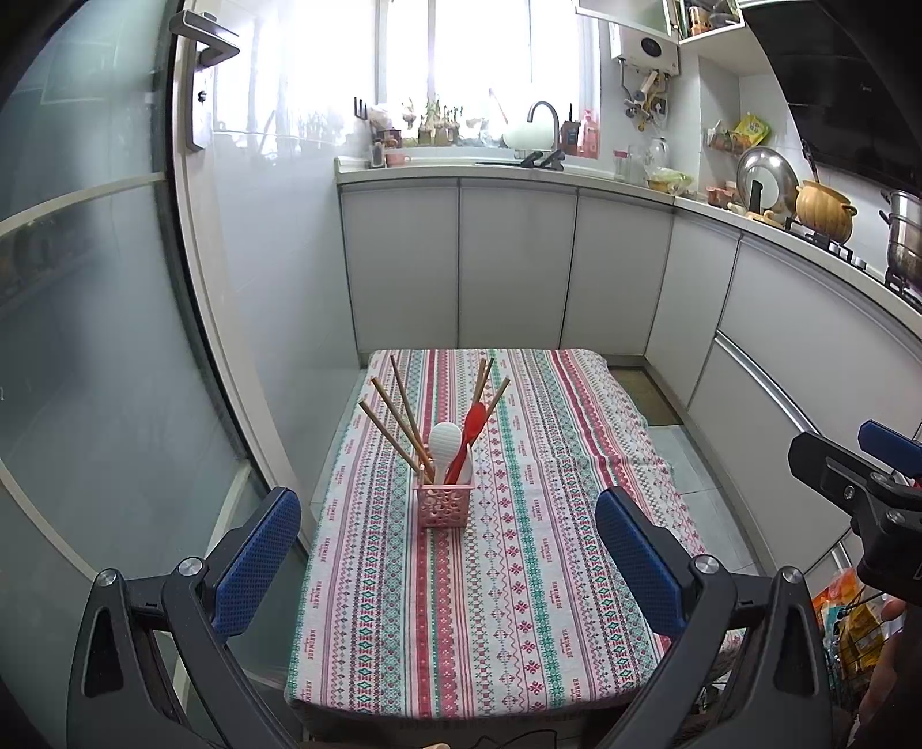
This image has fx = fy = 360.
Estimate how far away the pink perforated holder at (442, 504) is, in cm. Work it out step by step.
Real span ≈ 6.9 cm
Opposite edges: (418, 506), (469, 506)
Span in pixels = 469 - 418 = 51 px
Distance = focal length * real span / span in pixels = 360 * 6.9 / 51 = 48.7 cm
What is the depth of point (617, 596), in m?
0.383
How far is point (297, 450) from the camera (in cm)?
81.7
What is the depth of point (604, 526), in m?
0.101
